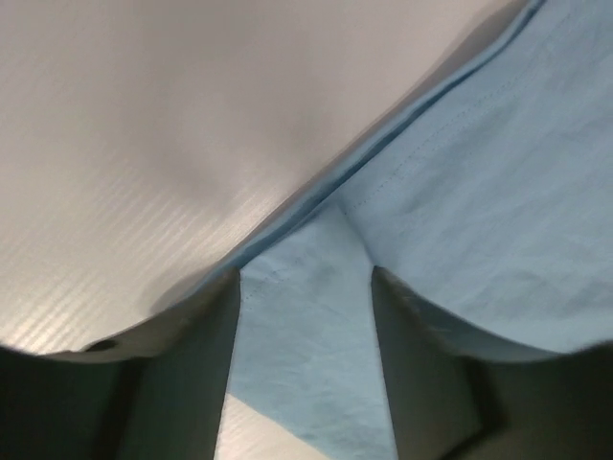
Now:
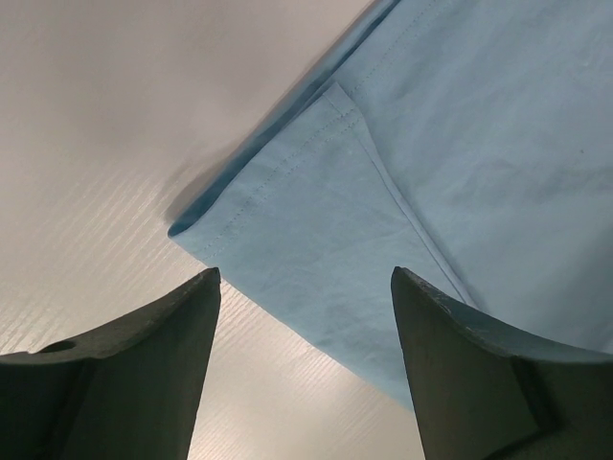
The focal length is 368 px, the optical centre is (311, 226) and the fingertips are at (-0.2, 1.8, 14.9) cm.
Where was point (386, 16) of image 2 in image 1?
[401, 132]
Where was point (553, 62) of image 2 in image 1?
[596, 175]
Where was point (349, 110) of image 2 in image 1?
[344, 232]
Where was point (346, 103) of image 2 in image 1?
[341, 226]
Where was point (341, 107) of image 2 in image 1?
[336, 229]
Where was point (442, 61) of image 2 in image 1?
[461, 176]
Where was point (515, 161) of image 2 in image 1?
[541, 273]
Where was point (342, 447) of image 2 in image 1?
out of view
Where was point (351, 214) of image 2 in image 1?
[344, 324]
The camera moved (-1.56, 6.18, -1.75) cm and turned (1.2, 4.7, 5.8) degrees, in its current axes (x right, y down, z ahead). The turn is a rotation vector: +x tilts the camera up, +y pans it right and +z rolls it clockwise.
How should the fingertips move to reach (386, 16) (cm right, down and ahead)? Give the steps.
Same point in image 1: (401, 132)
Lens distortion: small
Corrected for the turn = (401, 132) rotated by (-1.2, -4.7, -5.8) degrees = (360, 135)
Disparity in y = 135 - 16 = 119 px
Pixels from centre = 135 - 226 = -91 px
Depth = (focal length × move down - pixels from centre × move ahead) / disparity = (368 × 6.18 - (-91) × (-1.75)) / 119 = (2274.24 - 159.25) / 119 = 2114.99 / 119 = 17.8 cm
Right of the camera = (x - centre x) × depth / focal length = (386 - 311) × 17.8 / 368 = 3.6 cm
Down from the camera = (y - centre y) × depth / focal length = (16 - 226) × 17.8 / 368 = -10.2 cm
From the fingertips = (right, down, depth) - fingertips = (3.6, -10.2, 17.8) - (-0.2, 1.8, 14.9) = (3.8, -12.0, 2.9) cm
Is that point where the fingertips would close? no
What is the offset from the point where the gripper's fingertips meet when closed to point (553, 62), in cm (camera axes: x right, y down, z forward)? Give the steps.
Same point in image 1: (596, 175)
Lens distortion: small
Corrected for the turn = (596, 175) rotated by (-1.2, -4.7, -5.8) degrees = (544, 160)
Disparity in y = 160 - 62 = 98 px
Pixels from centre = 160 - 226 = -66 px
Depth = (focal length × move down - pixels from centre × move ahead) / disparity = (368 × 6.18 - (-66) × (-1.75)) / 98 = (2274.24 - 115.5) / 98 = 2158.74 / 98 = 22.0 cm
Right of the camera = (x - centre x) × depth / focal length = (553 - 311) × 22.0 / 368 = 14.5 cm
Down from the camera = (y - centre y) × depth / focal length = (62 - 226) × 22.0 / 368 = -9.8 cm
From the fingertips = (right, down, depth) - fingertips = (14.5, -9.8, 22.0) - (-0.2, 1.8, 14.9) = (14.7, -11.6, 7.1) cm
Is that point where the fingertips would close? no
